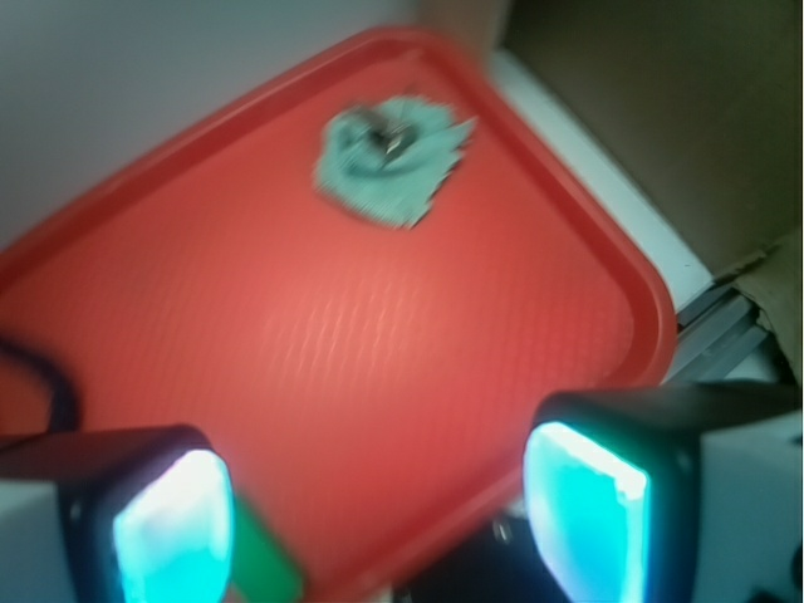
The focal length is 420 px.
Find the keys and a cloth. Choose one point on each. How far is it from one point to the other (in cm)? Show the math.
Keys: pixel (381, 135), depth ≈ 26.5 cm
Cloth: pixel (386, 167), depth ≈ 26.4 cm
Gap in the image plane ≈ 2.2 cm
Depth gap = 26.5 − 26.4 = 0.1 cm
Total distance = √(gap in the image plane² + depth gap²) = √(2.2² + 0.1²) = 2.2 cm
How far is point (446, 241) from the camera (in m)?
0.262
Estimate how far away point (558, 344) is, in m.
0.244
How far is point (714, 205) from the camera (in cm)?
23.1
